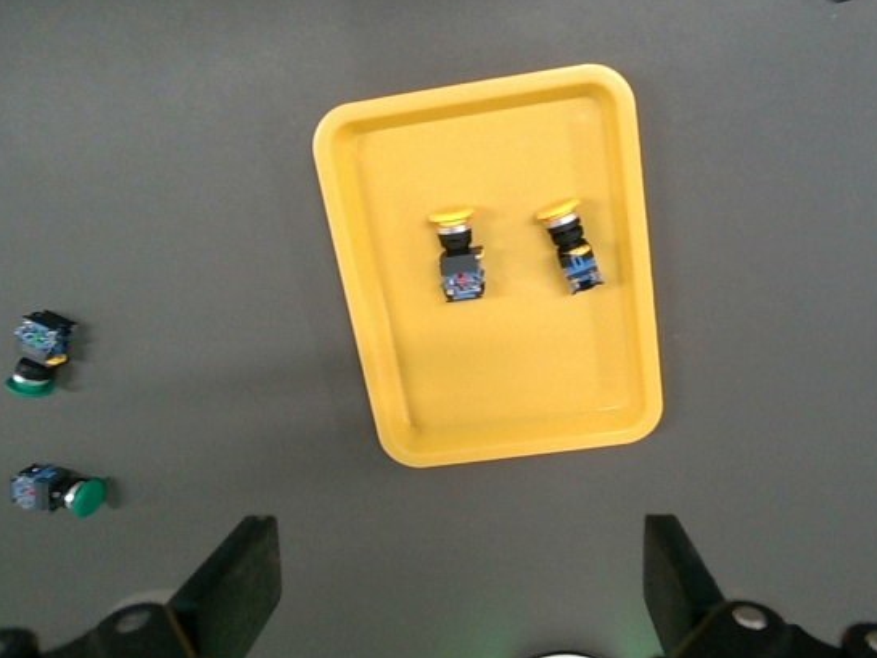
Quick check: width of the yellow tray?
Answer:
About 10.4 inches, judging by the image.
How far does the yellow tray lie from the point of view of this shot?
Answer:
The camera is 23.2 inches from the yellow tray.
